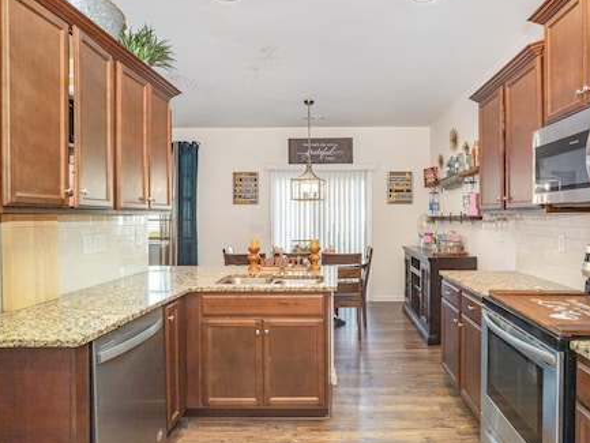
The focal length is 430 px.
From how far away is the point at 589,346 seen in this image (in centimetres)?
127

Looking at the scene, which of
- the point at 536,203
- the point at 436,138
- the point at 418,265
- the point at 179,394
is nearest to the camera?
the point at 536,203

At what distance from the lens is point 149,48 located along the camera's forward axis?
2.76 m

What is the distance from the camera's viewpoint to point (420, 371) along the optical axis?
11.1 feet

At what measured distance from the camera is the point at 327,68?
12.9 ft

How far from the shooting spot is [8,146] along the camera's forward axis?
5.30 feet

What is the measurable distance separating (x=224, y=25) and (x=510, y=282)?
2620 mm

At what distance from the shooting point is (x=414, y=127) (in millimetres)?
6203

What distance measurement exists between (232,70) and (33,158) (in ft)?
8.60

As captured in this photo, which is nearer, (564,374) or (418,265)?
(564,374)

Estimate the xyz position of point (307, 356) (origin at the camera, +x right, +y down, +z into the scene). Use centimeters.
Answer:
(8, 82, 261)

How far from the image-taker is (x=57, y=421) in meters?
1.60

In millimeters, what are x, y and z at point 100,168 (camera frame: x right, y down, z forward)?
(-921, -254, 2174)

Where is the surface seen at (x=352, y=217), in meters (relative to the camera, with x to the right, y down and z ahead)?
(0.87, -0.06, 6.32)

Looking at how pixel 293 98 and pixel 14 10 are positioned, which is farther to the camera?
pixel 293 98

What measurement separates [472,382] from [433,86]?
303 cm

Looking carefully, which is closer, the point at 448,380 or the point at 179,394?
the point at 179,394

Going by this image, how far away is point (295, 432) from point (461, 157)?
124 inches

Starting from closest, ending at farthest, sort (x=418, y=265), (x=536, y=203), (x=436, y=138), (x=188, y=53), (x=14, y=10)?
(x=14, y=10) → (x=536, y=203) → (x=188, y=53) → (x=418, y=265) → (x=436, y=138)

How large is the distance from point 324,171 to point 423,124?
157 cm

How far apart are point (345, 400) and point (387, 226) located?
3.68 m

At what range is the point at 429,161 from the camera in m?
6.09

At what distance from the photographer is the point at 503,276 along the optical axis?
113 inches
